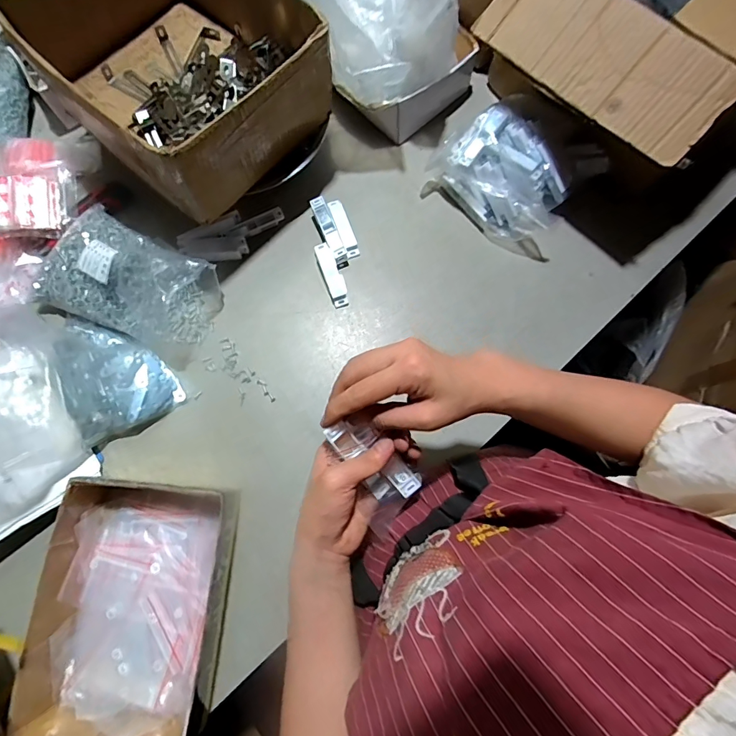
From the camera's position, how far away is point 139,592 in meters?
0.451

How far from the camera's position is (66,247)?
1.644 ft

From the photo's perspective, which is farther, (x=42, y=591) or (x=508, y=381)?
(x=42, y=591)

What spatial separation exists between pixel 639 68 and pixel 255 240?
498mm

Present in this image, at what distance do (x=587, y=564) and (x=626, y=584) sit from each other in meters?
0.018

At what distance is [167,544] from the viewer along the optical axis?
1.557ft

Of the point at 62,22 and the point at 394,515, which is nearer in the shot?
the point at 394,515

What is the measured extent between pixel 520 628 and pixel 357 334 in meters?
0.403

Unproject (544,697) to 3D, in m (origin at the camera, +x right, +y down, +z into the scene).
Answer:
(0.080, 0.151, 0.196)

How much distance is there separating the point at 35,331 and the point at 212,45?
0.453 metres

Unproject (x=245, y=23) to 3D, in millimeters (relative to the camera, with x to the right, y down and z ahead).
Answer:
(-169, -472, 556)

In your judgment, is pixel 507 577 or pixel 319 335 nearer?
pixel 507 577

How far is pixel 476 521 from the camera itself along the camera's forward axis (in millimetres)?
327

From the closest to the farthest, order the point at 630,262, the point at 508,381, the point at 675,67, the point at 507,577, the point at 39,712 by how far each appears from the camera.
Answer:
the point at 507,577
the point at 508,381
the point at 39,712
the point at 675,67
the point at 630,262

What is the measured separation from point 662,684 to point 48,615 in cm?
52.6

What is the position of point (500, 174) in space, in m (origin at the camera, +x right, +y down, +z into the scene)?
(0.180, -0.266, 0.578)

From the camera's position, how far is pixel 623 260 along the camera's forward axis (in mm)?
604

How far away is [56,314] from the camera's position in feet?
1.787

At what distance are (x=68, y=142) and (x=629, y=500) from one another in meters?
0.824

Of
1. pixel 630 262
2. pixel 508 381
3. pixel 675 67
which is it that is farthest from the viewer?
pixel 630 262

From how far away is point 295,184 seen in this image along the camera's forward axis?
57.7 cm

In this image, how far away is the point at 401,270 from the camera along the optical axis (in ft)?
1.938

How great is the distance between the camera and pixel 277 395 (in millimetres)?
539
